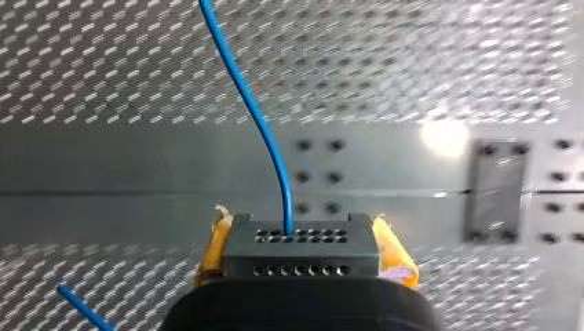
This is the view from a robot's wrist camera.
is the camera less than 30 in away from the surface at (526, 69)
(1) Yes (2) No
1
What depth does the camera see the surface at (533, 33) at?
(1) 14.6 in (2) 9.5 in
1
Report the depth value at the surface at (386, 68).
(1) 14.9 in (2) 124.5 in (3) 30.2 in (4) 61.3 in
1
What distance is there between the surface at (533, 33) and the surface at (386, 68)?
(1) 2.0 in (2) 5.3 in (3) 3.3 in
2
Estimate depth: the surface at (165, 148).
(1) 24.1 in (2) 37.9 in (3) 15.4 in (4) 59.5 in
3
